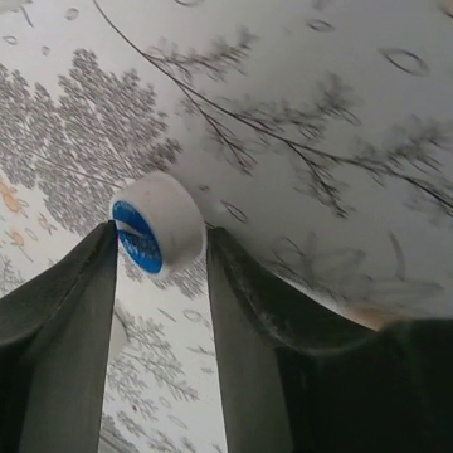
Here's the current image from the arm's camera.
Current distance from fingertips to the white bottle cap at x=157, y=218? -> Approx. 1.1cm
